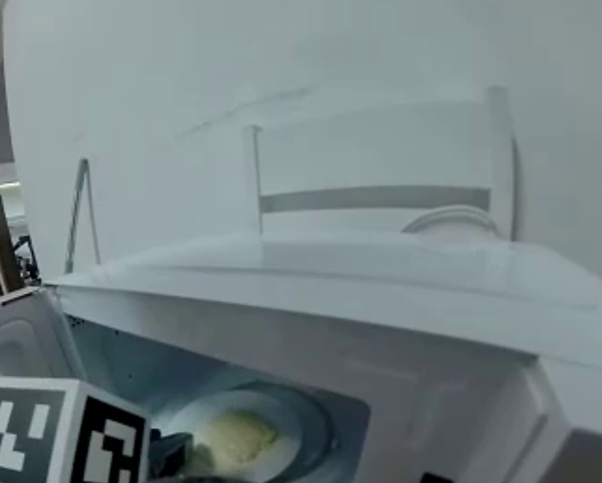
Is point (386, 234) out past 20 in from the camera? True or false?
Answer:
false
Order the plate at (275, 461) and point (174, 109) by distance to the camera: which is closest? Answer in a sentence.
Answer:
Between the plate at (275, 461) and point (174, 109), the one that comes first in depth is the plate at (275, 461).
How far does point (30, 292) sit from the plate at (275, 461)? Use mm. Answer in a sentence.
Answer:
The Euclidean distance from the plate at (275, 461) to point (30, 292) measures 298 mm.
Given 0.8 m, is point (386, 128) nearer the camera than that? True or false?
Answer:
true
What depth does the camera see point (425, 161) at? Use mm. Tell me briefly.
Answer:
Along the camera's viewing axis, point (425, 161) is 358 mm out.
